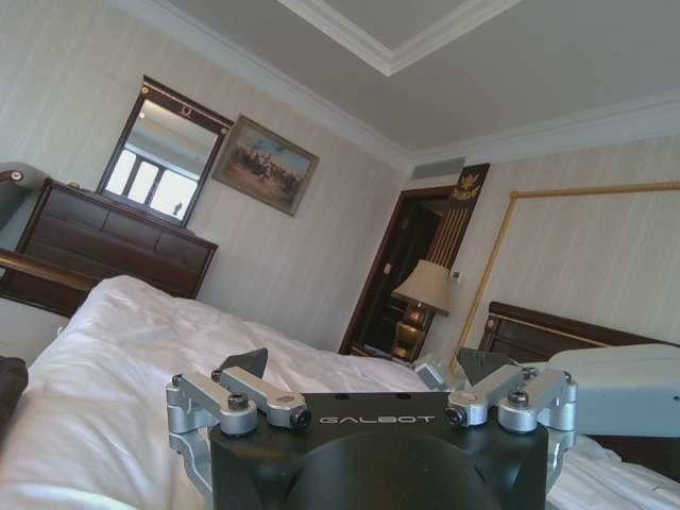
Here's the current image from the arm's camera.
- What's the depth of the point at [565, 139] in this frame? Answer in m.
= 2.732
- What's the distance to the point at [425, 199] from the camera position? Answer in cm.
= 396.4
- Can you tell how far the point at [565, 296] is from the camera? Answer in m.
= 2.322
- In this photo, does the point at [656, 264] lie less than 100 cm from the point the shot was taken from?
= No
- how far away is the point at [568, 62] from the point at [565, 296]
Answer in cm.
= 129.0
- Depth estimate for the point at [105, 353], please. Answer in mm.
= 700
